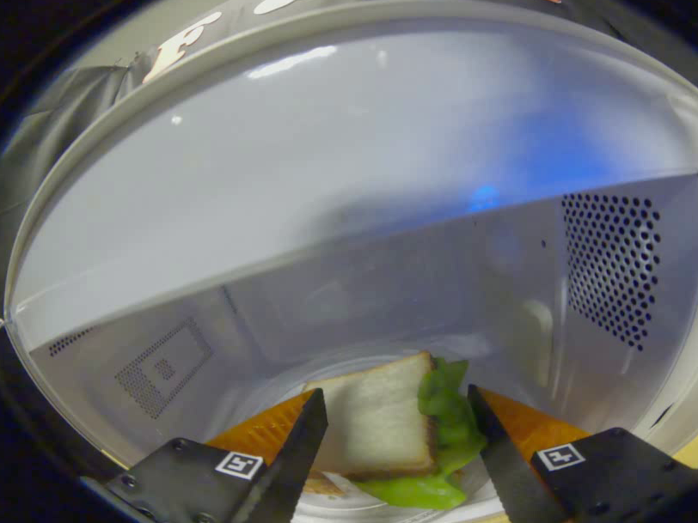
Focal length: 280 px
> When you look at this picture and think about how far things are from the camera, which would you say is nearer, the spot at pixel (x=519, y=451) or the spot at pixel (x=269, y=337)?
A) the spot at pixel (x=519, y=451)
B) the spot at pixel (x=269, y=337)
A
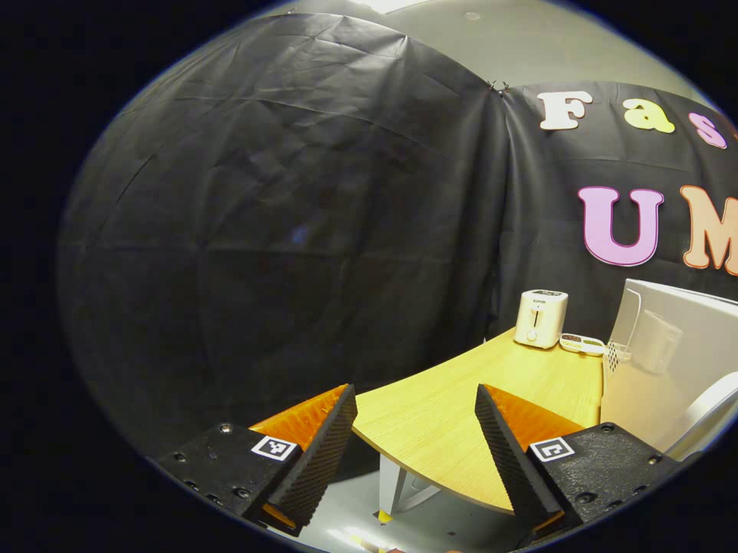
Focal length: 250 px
> When you look at this picture and think about how far things are from the camera, which would you say is nearer, the white toaster at pixel (x=540, y=319) or the spot at pixel (x=537, y=150)?
A) the white toaster at pixel (x=540, y=319)
B) the spot at pixel (x=537, y=150)
A
